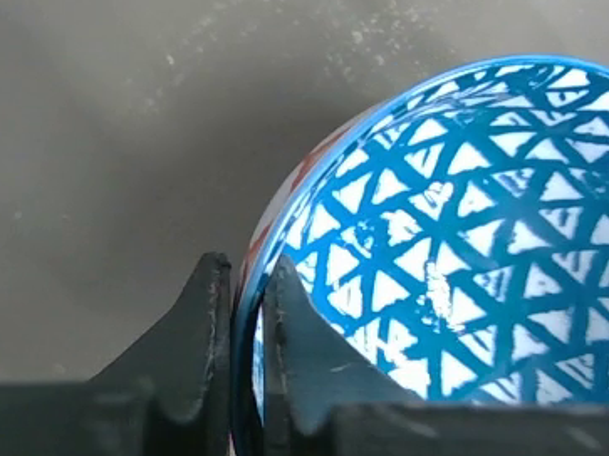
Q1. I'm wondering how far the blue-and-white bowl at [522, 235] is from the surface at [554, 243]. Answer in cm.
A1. 0.8 cm

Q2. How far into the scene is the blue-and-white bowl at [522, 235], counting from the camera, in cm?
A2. 17.1 cm

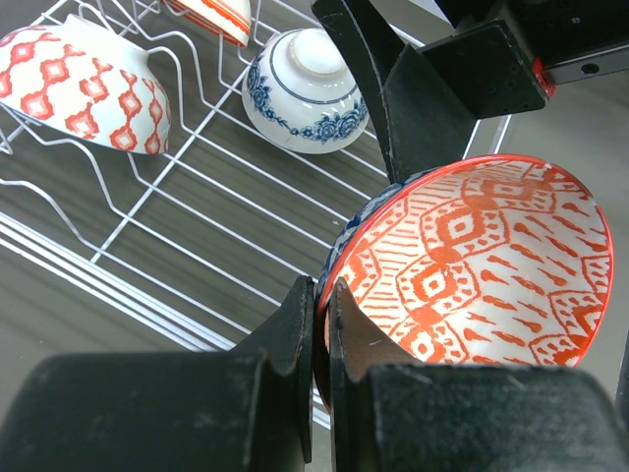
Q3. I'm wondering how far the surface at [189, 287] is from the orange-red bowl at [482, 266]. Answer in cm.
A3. 22.0 cm

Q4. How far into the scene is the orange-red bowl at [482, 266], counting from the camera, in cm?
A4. 16.7 cm

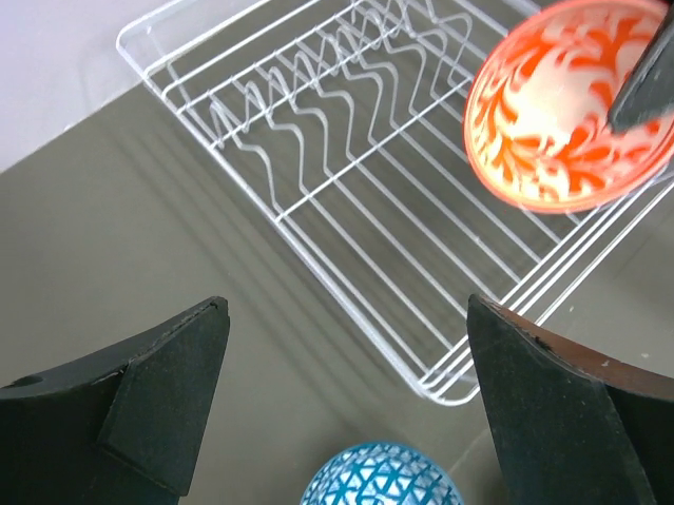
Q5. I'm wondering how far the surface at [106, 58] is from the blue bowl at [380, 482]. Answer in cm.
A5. 49.2 cm

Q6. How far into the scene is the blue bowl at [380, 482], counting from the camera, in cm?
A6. 30.7 cm

